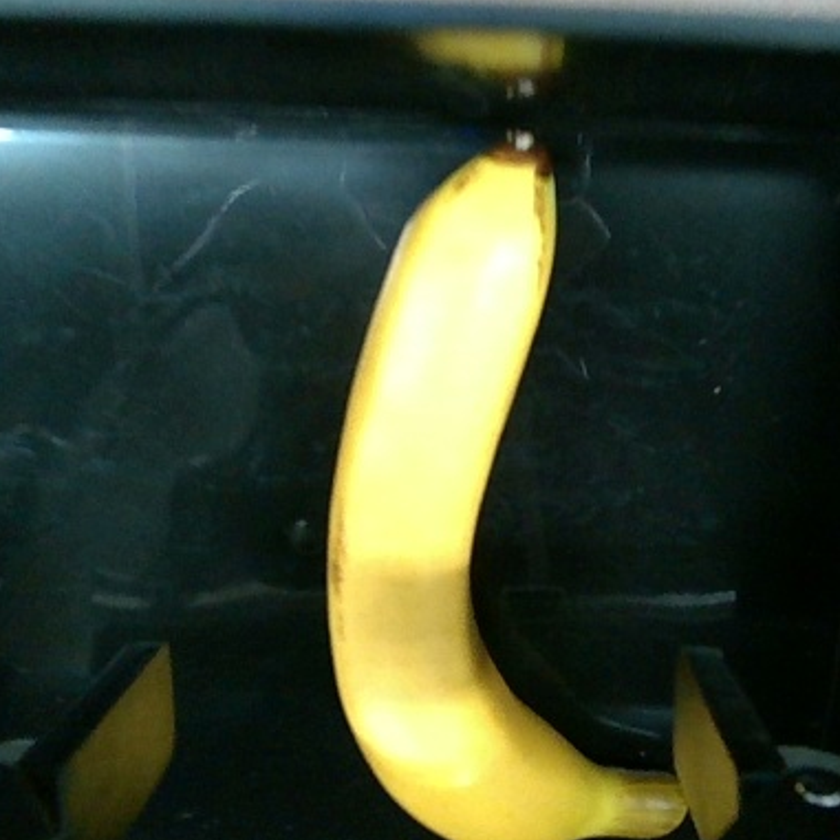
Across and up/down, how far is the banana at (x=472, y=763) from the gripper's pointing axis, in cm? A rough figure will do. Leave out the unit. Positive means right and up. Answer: [1, -4]
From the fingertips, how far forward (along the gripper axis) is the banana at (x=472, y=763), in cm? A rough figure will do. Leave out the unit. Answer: 4
